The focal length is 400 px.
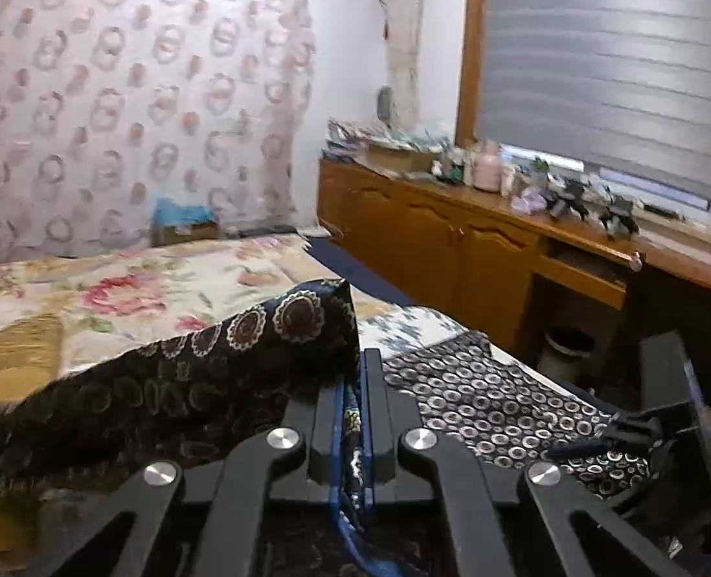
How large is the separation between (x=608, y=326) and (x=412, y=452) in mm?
1670

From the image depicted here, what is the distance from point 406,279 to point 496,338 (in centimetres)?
55.5

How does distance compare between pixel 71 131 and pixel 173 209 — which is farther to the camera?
pixel 173 209

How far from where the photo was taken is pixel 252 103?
1.909 m

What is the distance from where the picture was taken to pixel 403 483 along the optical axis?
73 mm

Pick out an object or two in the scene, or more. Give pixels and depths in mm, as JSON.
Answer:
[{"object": "floral cover", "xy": [151, 287], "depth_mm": 1106}, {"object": "small bin", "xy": [568, 345], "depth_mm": 1530}]

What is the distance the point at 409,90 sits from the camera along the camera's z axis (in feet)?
6.698

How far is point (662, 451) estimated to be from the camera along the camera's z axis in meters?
0.174

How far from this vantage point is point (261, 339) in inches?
4.47

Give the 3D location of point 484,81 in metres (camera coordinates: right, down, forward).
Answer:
(0.674, -1.065, 1.795)

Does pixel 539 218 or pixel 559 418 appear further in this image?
pixel 539 218

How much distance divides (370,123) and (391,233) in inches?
35.35

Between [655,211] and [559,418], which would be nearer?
[559,418]

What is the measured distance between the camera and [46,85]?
124.4cm

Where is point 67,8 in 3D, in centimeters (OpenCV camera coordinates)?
(-134.2, -125.9, 112.3)

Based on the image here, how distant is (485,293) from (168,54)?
1.844 m

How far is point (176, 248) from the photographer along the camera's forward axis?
139.6 centimetres

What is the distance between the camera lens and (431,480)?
71 mm
